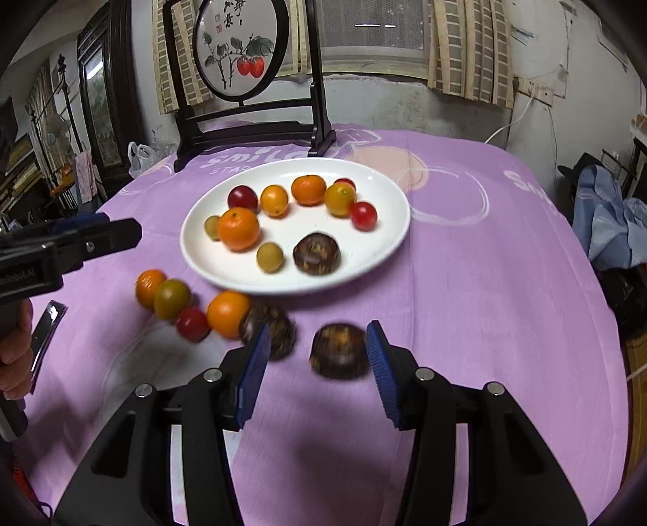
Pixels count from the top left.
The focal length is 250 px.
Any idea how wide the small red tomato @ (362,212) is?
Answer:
Approximately 1.1 inches
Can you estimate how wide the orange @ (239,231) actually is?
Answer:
Approximately 1.7 inches
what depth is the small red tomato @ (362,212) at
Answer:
Approximately 9.9 inches
